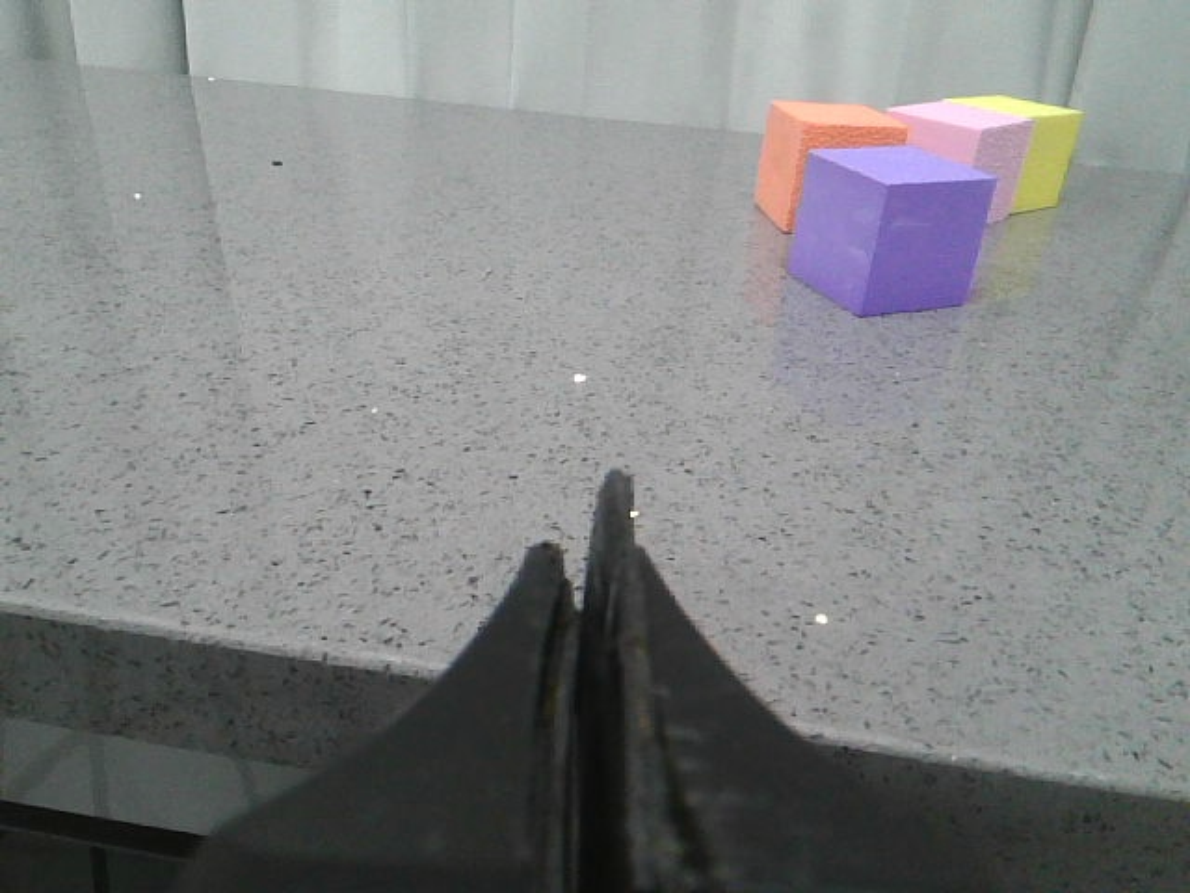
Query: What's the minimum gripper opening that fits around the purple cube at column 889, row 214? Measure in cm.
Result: It measures about 8.1 cm.
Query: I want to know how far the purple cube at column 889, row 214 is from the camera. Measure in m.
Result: The purple cube at column 889, row 214 sits about 0.384 m away.
